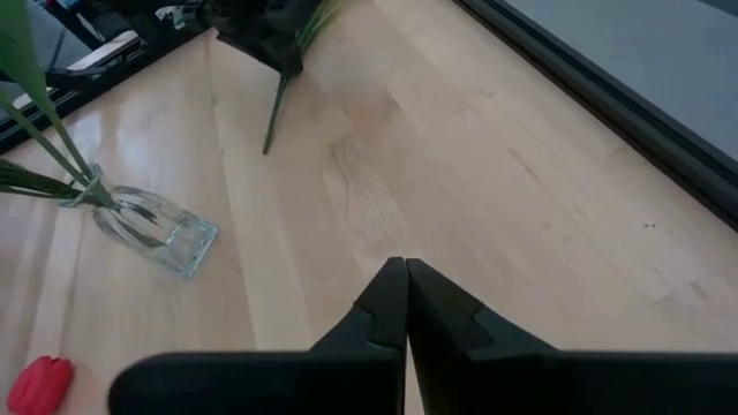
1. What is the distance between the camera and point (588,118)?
27.7 cm
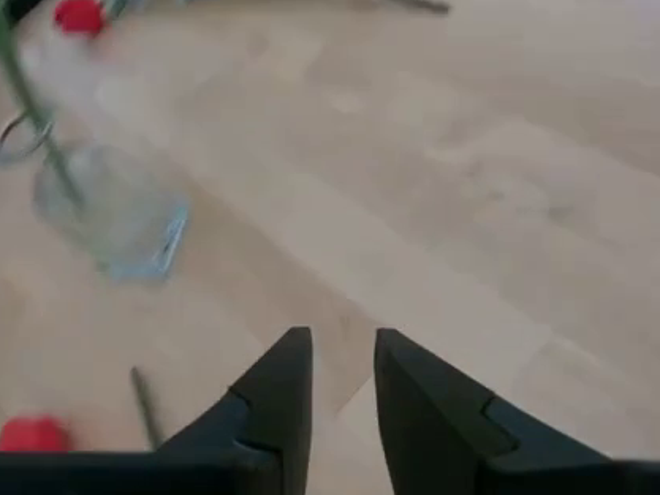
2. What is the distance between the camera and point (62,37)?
49.1 cm
